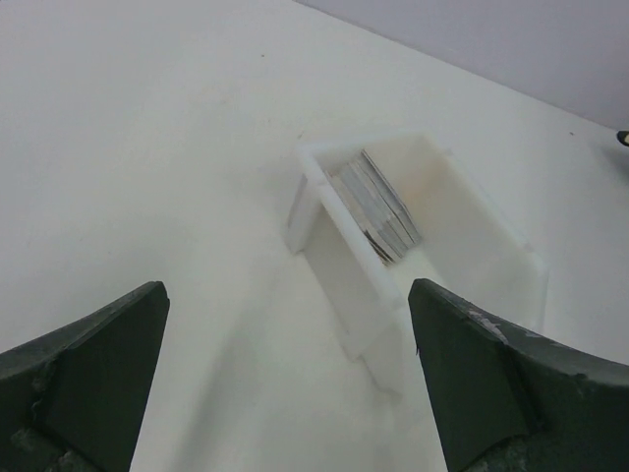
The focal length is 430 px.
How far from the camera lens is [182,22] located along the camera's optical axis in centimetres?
45.7

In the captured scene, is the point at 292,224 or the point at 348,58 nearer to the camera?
the point at 292,224

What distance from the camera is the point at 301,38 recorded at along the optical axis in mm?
498

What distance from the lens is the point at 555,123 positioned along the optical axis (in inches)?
21.11

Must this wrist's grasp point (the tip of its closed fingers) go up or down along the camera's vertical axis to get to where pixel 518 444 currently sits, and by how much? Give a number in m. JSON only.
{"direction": "down", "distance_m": 0.020}

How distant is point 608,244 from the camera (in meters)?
0.429

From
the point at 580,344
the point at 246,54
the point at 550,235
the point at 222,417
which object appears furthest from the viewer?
the point at 246,54

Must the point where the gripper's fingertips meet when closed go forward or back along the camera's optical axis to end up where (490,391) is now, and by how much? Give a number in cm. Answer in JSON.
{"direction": "back", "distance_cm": 5.7}

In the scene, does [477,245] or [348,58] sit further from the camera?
[348,58]

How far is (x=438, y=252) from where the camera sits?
0.344 m

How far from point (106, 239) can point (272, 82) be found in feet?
0.790

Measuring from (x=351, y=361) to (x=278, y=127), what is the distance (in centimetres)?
22.7

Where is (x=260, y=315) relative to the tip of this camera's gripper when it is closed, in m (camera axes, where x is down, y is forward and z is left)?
(0.035, 0.139, 0.028)

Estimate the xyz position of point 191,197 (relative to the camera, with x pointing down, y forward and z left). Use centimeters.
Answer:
(-3.0, 32.9, 9.7)

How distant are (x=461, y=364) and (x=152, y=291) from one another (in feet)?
0.301

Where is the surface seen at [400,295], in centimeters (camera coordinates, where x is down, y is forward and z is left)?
(3.2, 23.1, -4.6)

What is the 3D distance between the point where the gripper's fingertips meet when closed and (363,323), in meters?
0.126

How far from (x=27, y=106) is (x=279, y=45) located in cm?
26.7

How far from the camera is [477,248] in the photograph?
1.013 feet

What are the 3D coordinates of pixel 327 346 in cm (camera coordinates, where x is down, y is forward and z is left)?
(7.5, 28.9, -0.9)

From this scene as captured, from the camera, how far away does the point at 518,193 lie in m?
0.438

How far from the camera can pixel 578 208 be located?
44.8cm

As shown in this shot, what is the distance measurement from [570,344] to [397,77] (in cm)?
33.3

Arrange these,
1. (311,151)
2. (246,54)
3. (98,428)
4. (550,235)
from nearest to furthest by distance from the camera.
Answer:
1. (98,428)
2. (311,151)
3. (550,235)
4. (246,54)

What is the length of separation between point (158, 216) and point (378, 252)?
0.163 m

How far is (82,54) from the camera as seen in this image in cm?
38.6

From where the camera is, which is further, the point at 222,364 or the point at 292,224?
the point at 292,224
